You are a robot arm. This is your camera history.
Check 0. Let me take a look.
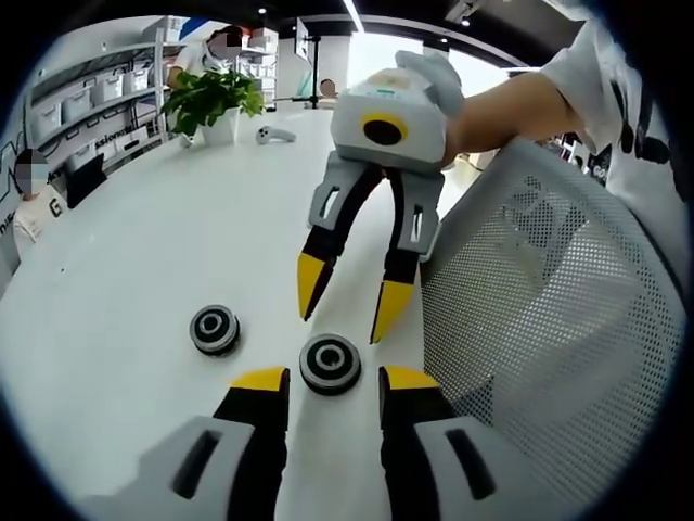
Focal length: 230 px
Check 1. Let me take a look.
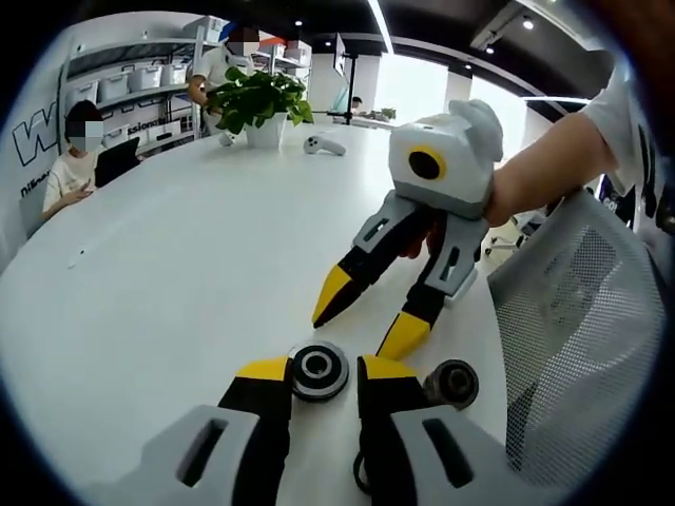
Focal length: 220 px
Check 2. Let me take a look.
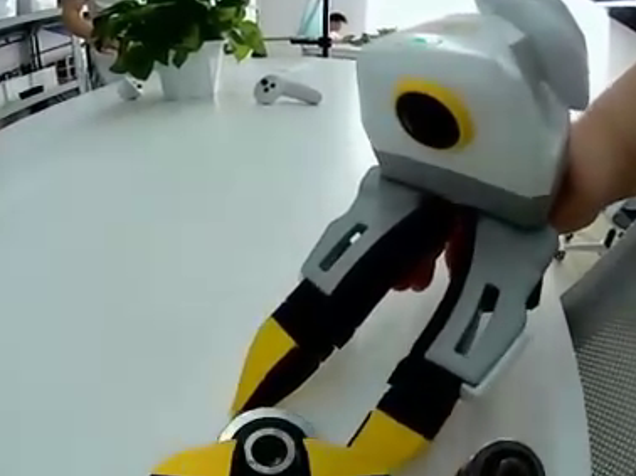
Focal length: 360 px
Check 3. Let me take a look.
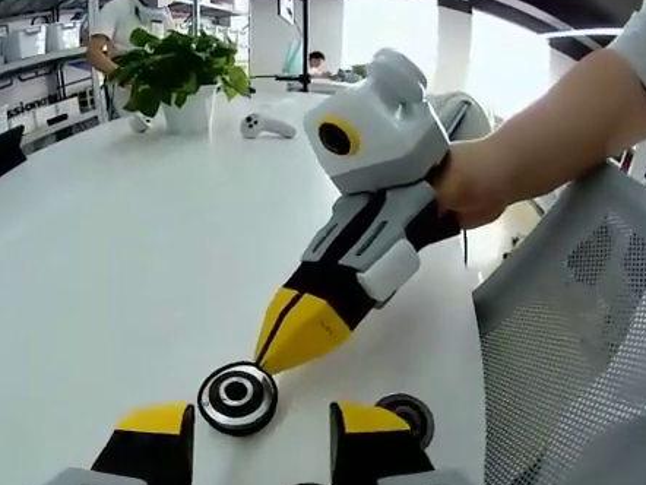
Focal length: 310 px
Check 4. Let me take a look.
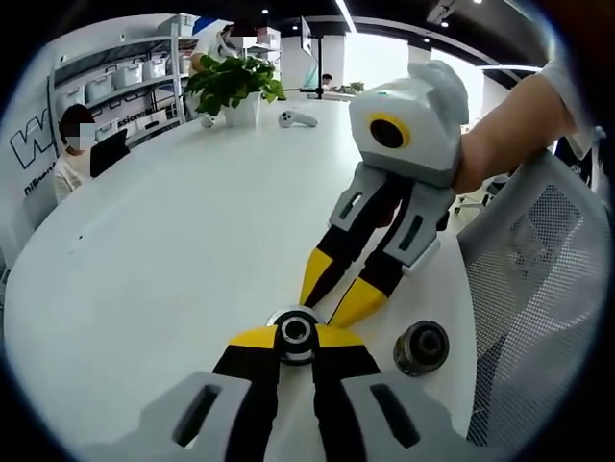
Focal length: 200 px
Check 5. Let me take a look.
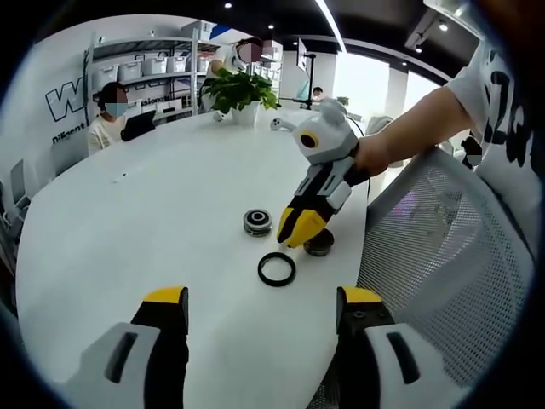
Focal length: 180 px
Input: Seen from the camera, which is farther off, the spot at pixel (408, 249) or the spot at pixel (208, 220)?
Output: The spot at pixel (208, 220)
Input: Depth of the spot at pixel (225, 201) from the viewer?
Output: Around 32.0 cm
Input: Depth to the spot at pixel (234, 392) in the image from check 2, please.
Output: Around 15.2 cm
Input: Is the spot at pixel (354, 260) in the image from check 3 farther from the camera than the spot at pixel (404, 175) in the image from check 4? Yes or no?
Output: Yes
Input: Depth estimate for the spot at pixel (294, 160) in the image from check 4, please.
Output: Around 37.8 cm
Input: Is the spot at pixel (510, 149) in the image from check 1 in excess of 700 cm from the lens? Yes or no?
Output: No
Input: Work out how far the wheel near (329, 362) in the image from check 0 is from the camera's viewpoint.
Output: Around 14.7 cm
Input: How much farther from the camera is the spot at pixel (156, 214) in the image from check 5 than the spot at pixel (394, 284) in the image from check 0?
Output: 12.5 cm
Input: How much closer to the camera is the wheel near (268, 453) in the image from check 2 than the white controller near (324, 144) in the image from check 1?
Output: 51.2 cm
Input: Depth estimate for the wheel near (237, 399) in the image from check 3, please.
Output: Around 15.0 cm
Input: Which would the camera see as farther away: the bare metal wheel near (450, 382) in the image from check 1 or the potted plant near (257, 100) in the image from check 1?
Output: The potted plant
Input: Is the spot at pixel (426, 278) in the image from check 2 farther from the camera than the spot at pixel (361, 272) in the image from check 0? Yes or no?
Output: No
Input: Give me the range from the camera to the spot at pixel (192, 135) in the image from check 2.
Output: Around 47.2 cm
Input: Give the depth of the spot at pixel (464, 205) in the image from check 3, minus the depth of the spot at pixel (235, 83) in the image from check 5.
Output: -51.7 cm
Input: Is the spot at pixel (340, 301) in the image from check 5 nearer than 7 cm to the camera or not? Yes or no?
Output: No
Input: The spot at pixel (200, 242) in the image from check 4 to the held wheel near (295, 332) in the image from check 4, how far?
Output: Around 15.0 cm
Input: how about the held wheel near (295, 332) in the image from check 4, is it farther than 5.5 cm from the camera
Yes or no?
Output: Yes
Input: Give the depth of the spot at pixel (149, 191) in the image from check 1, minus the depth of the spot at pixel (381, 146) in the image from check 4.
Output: 25.6 cm
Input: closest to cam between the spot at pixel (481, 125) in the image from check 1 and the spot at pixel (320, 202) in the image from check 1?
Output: The spot at pixel (481, 125) in the image from check 1
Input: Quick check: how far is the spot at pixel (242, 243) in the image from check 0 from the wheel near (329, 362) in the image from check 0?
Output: Around 18.1 cm
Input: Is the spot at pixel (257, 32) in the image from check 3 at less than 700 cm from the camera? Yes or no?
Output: Yes
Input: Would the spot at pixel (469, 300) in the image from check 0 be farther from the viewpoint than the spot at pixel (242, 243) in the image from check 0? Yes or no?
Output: No
